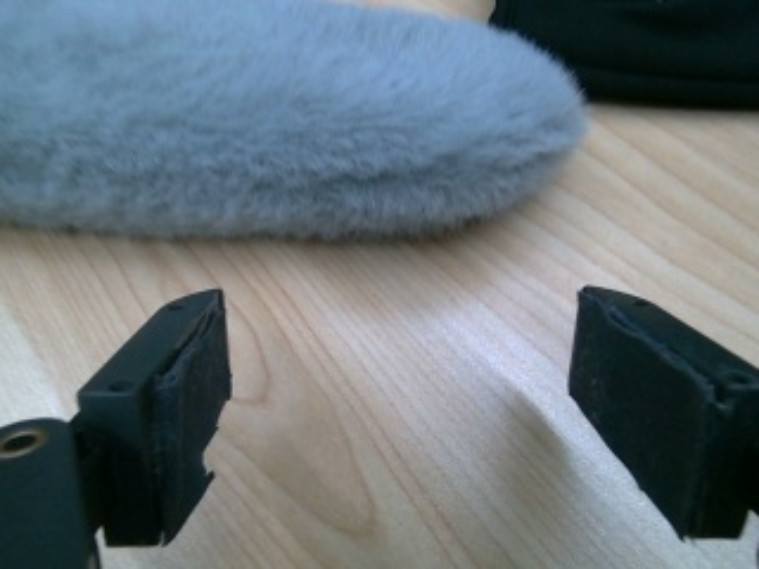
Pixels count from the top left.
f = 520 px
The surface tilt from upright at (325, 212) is 9 deg.
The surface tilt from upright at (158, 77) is 70 deg.
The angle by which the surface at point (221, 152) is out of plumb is 46 deg.
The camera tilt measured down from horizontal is 59 deg.
